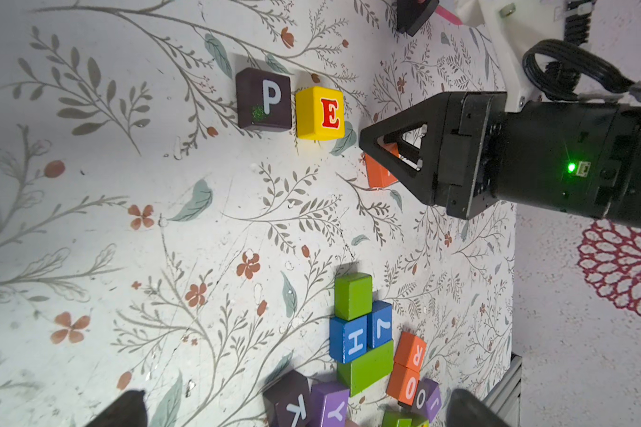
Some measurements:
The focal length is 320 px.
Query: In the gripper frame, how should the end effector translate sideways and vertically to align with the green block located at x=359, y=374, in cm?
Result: 4.0 centimeters right; 13.1 centimeters down
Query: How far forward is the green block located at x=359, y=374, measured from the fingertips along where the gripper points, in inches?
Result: 4.7 inches
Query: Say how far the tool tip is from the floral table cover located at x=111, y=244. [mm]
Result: 119 millimeters
